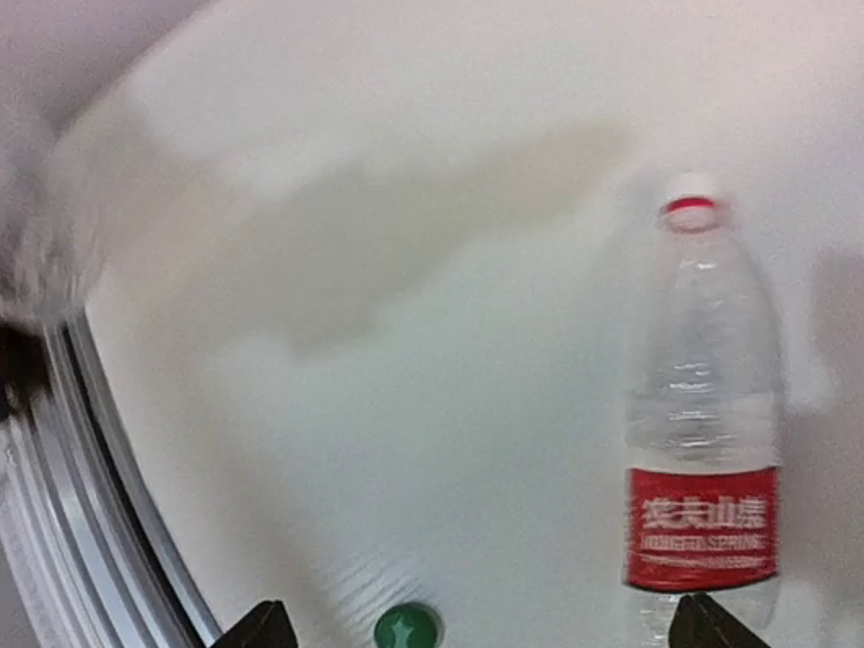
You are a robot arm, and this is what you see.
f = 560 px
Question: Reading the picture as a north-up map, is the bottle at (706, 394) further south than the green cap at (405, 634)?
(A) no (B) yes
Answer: (A) no

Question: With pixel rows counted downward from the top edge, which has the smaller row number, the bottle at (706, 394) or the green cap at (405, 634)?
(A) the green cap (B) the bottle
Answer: (B) the bottle

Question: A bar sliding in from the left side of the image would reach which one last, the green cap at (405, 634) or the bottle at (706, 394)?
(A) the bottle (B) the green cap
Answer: (A) the bottle

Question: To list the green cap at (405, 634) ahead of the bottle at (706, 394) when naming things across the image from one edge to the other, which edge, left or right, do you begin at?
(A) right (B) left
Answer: (B) left

